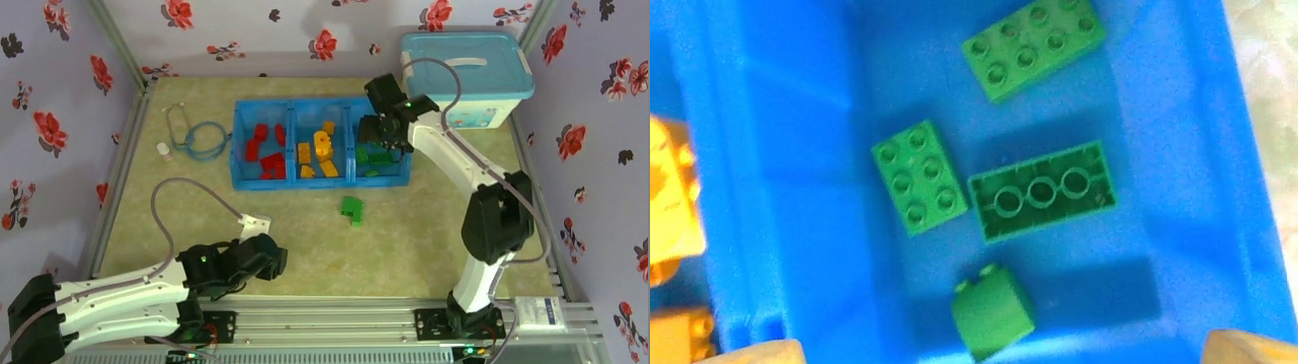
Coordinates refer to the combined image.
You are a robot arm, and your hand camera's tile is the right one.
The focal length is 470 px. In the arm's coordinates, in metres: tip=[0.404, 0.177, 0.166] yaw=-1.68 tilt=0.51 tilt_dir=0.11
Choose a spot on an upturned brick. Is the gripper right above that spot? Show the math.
Upturned brick: pixel (1042, 192)
Going straight down, the gripper lands at: (1038, 263)
Gap right in the image ≈ 0.004 m
Gap up in the image ≈ 0.035 m
Image right, in the arm's axes = (cos(yaw), sin(yaw)) = (cos(-1.68), sin(-1.68)) = (-0.109, -0.994)
Image up, in the arm's axes = (-sin(yaw), cos(yaw)) = (0.994, -0.109)
Move = gap right * image right + gap up * image up = 0.004 * (-0.109, -0.994) + 0.035 * (0.994, -0.109) = (0.034, -0.008) m
Goal = tip + move = (0.404, 0.177) + (0.034, -0.008) = (0.438, 0.169) m
Length of the move = sqrt(0.034^2 + (-0.008)^2) = 0.035 m
Lined up (within 0.02 m)? 0.035 >= 0.02, so no
